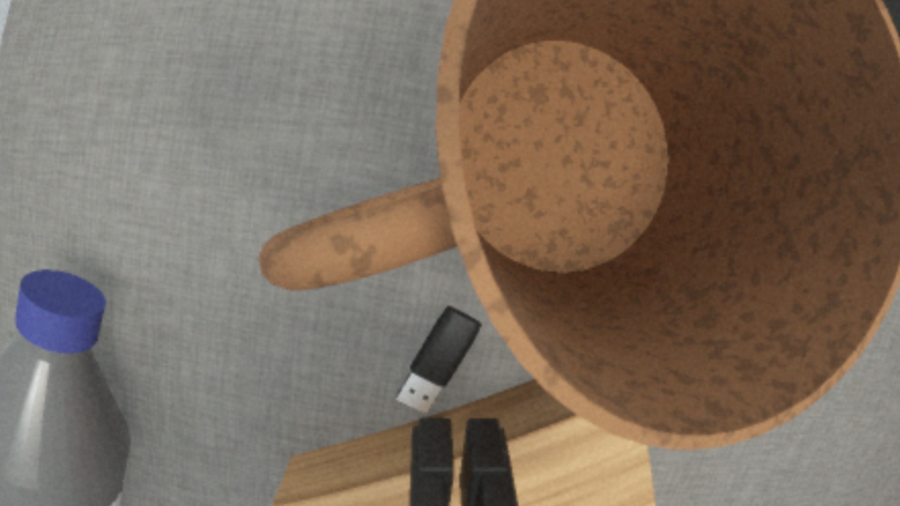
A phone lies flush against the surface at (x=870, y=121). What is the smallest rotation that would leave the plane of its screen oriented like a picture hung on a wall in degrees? approx. 3 degrees
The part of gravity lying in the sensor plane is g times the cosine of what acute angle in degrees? approx. 80 degrees
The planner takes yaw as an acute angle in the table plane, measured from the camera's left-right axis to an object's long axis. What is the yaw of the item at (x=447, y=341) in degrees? approx. 61 degrees
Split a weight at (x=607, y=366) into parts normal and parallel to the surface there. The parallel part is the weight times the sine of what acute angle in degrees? approx. 86 degrees
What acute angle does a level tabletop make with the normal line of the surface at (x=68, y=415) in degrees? approx. 28 degrees
